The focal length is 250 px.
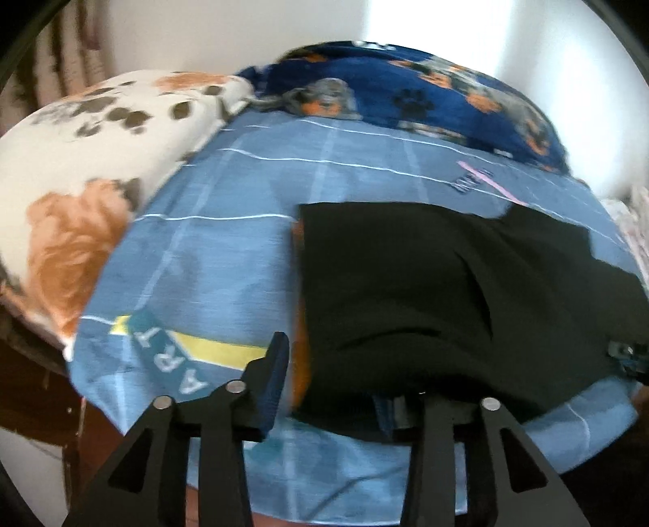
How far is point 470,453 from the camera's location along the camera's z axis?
54 millimetres

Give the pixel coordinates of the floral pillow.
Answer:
[81, 162]

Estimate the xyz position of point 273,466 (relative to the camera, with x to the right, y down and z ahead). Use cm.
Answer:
(-3.0, 11.1, 11.0)

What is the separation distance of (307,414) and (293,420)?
24mm

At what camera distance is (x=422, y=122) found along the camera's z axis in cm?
36.8

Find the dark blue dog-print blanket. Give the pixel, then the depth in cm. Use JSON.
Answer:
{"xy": [426, 97], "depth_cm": 34.0}

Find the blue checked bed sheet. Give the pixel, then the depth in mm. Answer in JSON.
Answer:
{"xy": [211, 260], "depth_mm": 192}

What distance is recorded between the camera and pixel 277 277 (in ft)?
0.61

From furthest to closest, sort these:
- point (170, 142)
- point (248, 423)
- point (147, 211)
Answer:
point (170, 142) > point (147, 211) > point (248, 423)

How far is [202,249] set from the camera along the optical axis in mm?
198

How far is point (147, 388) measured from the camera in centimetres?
11.6

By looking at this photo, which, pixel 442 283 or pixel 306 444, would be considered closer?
pixel 306 444

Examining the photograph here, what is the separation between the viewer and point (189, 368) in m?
0.14

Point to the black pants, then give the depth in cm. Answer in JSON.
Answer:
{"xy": [446, 292], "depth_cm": 13.8}

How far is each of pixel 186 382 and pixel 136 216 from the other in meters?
0.21

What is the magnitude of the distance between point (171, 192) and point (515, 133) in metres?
0.62

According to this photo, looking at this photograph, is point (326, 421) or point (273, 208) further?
point (273, 208)

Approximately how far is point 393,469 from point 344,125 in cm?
46.0

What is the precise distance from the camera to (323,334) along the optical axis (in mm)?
121

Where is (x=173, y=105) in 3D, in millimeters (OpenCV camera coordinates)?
(-243, -271, 276)

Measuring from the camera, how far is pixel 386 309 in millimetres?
124
